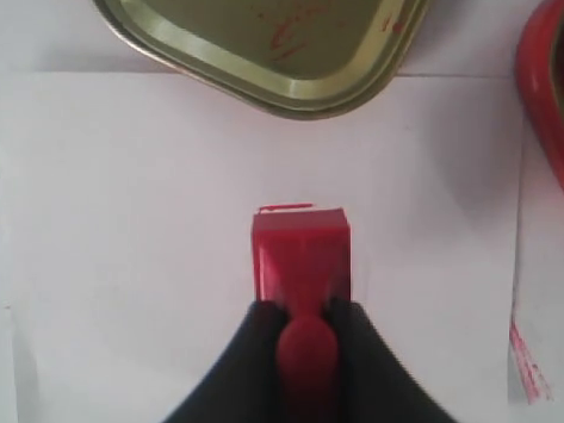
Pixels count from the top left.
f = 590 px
1. Which of the surface at <209, 203> and the stamp seen at <302, 256> is at the greater distance from the camera?
surface at <209, 203>
2. Find the distance between the paper seen at <134, 228> and the camera. Report lengths in centimeters.
16.4
3. Estimate the camera's range to the surface at <178, 228>. Report lengths in centimeters.
16.4
